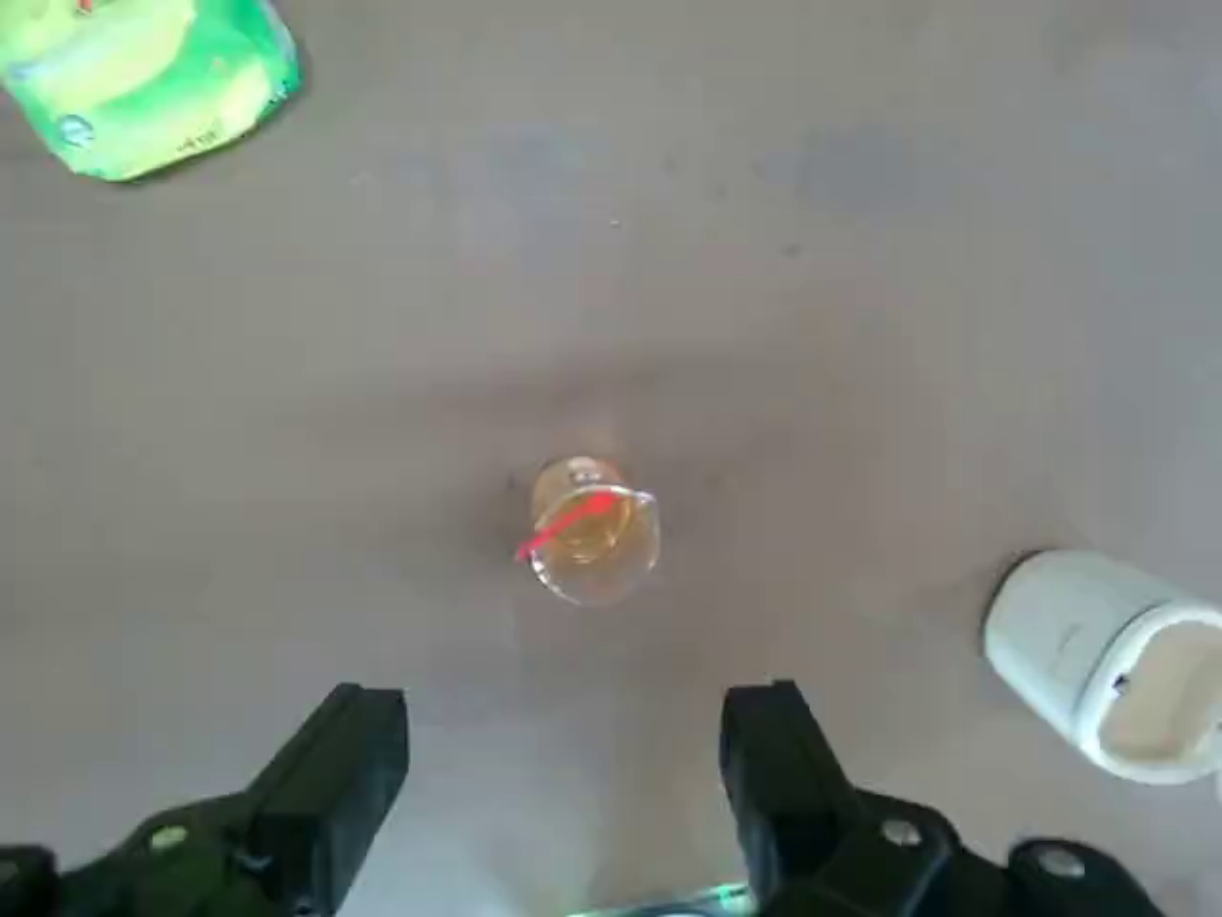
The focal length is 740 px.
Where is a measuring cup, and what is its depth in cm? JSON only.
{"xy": [596, 545], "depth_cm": 51.4}
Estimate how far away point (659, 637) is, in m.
0.580
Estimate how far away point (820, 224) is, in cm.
51.3
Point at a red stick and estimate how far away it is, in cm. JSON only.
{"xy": [558, 526], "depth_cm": 47.0}
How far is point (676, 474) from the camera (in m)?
0.546
